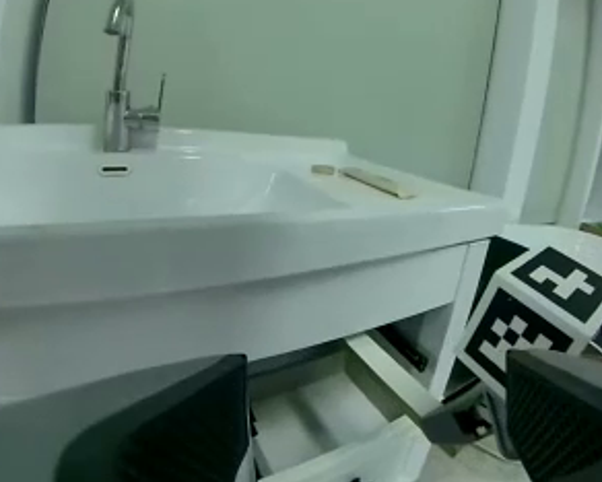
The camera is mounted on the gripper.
1. What's the 3D distance the pulled-out drawer seen at [341, 476] to the point at [376, 5]? Answer in cm.
109.2 cm
2. What's the 3D distance the point at [339, 11] to the point at [266, 458]? Answer in cm.
101.8 cm
3. What's the 3D distance the point at [297, 332] to the point at [262, 462]? Answer in cm.
25.7 cm
